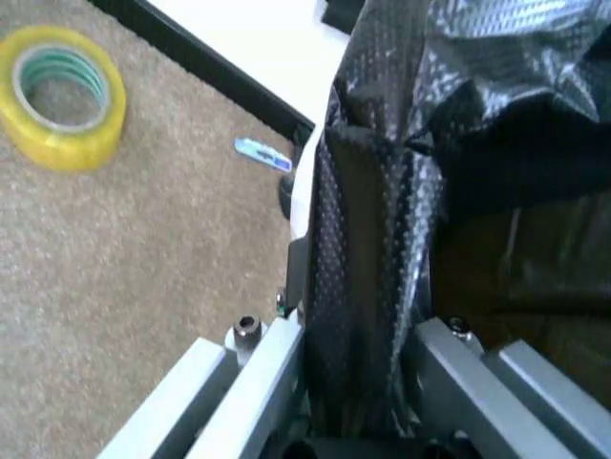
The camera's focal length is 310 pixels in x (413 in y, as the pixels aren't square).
**Using depth, how far is the bag @ (372, 288) from the surface at (28, 100)? Answer in cm. Round it.**
47 cm

**Using depth, how far is the surface at (147, 316) from the surface at (233, 130)? Answer in cm. Round it.**
26 cm

**Using depth, how far is the surface at (52, 212) from the surface at (200, 371)? Answer in cm. Round it.**
39 cm

